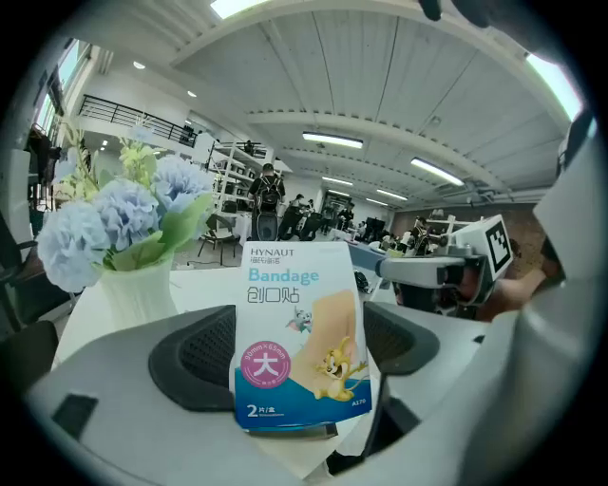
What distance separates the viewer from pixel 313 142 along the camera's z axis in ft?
11.198

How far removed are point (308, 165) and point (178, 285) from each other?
5.183 m

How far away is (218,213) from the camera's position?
2387 millimetres

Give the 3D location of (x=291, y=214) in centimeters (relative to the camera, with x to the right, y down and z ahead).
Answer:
(-24.4, -52.0, 300.8)

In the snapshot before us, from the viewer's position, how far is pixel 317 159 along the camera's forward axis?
4426 mm

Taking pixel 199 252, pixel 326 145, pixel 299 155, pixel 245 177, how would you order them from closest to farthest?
1. pixel 199 252
2. pixel 245 177
3. pixel 326 145
4. pixel 299 155

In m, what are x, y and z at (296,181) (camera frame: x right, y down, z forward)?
(-0.210, -2.101, 4.999)

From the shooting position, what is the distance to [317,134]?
232.2cm

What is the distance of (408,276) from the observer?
12.0cm

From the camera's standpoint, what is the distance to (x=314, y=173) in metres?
4.829

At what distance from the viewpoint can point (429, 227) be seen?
3703mm

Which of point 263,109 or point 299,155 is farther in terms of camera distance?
point 299,155

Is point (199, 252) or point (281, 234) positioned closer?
point (199, 252)

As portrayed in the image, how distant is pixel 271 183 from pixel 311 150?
2827 millimetres

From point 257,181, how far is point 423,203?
5712mm

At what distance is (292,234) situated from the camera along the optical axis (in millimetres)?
3294

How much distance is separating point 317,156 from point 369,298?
418.2cm
